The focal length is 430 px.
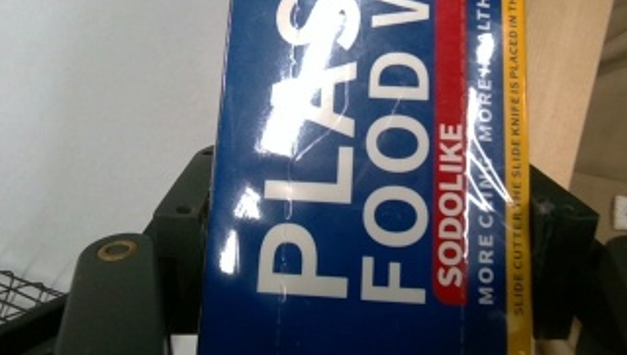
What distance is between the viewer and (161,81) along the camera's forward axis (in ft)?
0.653

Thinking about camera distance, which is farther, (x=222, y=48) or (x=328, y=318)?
(x=222, y=48)

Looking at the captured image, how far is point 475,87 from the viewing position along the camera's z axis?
0.239ft

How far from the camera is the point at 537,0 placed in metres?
0.247

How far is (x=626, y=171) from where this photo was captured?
23.6cm

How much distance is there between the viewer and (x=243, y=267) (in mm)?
70

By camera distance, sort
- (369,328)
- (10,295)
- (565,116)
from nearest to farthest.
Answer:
(369,328), (10,295), (565,116)

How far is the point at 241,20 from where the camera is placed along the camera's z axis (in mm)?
77

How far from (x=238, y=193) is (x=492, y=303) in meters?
0.045

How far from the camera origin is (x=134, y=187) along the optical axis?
19.3cm

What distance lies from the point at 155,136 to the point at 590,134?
0.242m

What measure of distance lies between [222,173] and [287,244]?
17 millimetres

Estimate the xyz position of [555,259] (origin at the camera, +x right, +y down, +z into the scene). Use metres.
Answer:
(0.040, 0.013, 0.070)

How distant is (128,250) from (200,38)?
0.156m

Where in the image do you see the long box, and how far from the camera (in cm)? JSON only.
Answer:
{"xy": [365, 175], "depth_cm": 7.1}

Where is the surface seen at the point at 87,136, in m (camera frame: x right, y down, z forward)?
(-0.104, -0.019, 0.193)

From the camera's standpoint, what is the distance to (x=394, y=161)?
0.071 meters

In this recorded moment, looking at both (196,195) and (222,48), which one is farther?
(222,48)
